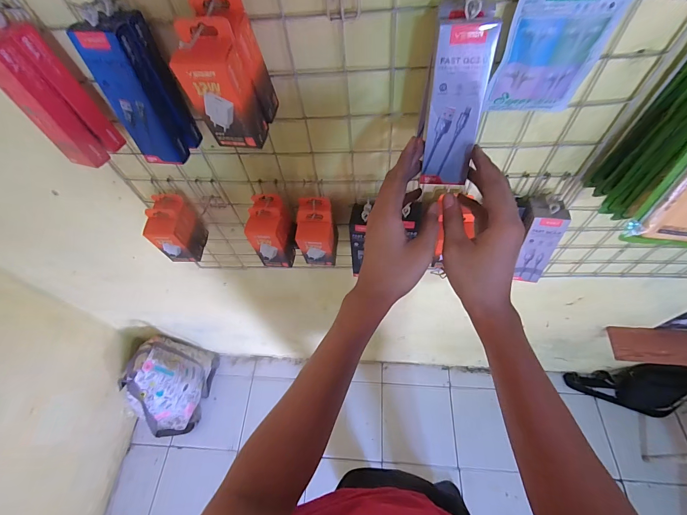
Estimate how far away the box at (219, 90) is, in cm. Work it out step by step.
Edges: (190, 18), (238, 147)
Actual size ≈ 14.4 cm
Apparent size = sqrt((238 - 190)^2 + (147 - 18)^2) = 138 px
Focal length ≈ 320 px
Distance = focal length * actual size / apparent size = 320 * 14.4 / 138 = 33.4 cm
